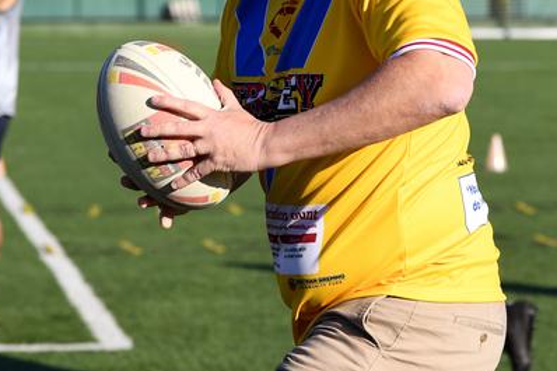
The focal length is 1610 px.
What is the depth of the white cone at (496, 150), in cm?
1336.7
